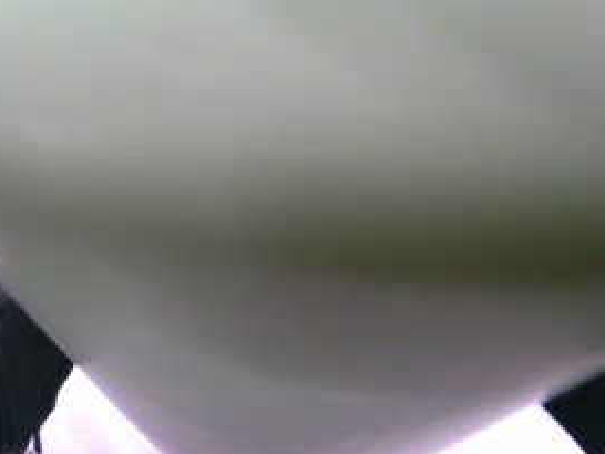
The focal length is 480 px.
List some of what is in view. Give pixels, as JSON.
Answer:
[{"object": "green bottle", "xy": [326, 169]}]

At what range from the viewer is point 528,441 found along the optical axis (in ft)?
0.752

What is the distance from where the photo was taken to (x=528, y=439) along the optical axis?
0.230 metres

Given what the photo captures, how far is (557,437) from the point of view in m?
0.232

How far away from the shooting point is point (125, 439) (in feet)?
0.689
